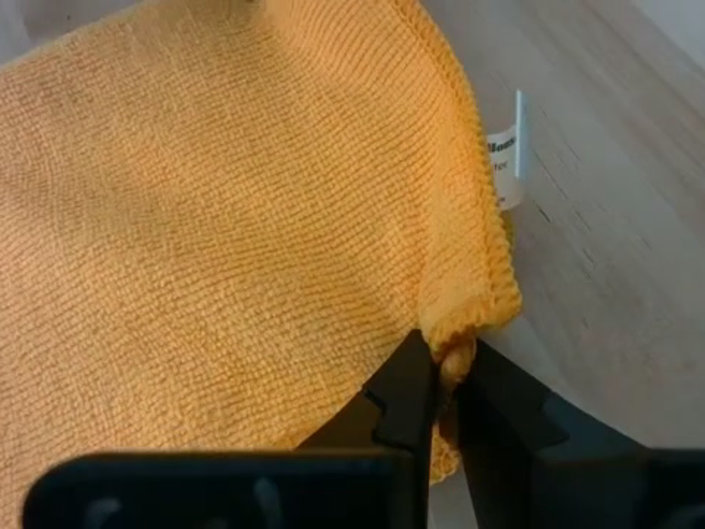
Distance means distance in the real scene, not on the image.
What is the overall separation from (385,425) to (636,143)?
11.1cm

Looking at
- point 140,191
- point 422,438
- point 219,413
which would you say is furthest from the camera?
point 140,191

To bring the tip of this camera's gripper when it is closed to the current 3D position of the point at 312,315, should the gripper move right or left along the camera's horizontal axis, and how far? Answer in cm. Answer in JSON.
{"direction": "left", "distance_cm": 3.1}

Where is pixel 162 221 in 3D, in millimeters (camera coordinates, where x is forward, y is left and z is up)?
(135, 52, 12)

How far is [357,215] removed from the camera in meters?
0.129

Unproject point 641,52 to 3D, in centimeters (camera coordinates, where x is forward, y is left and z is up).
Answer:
(13.0, -8.3, 6.1)

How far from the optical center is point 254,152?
0.456 feet

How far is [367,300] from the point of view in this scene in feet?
0.404

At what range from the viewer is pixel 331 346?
4.71 inches

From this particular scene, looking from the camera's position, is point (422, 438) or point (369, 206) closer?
point (422, 438)

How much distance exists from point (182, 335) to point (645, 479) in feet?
0.367

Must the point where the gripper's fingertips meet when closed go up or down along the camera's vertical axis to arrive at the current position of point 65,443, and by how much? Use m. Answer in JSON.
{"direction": "down", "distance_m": 0.024}

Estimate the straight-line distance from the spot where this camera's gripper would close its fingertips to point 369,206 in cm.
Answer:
4.5

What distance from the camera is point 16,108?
0.151 meters

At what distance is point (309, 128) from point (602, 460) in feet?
0.390

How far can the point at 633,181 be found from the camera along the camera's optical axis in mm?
122

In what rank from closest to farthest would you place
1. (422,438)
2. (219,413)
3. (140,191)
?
(422,438) < (219,413) < (140,191)

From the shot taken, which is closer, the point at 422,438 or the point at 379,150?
the point at 422,438

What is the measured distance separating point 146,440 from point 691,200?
0.152 meters

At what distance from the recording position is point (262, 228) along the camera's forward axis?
0.132 metres

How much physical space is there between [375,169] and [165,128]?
6.4cm

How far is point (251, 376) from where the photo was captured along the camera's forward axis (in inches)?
4.69

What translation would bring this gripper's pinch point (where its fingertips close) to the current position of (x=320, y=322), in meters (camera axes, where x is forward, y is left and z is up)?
(0.014, 0.028, 0.006)

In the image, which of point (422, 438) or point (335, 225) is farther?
point (335, 225)

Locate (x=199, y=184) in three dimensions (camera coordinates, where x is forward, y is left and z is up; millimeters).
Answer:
(138, 43, 22)

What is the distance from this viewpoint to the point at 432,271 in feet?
0.377

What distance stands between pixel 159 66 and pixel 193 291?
0.238 ft
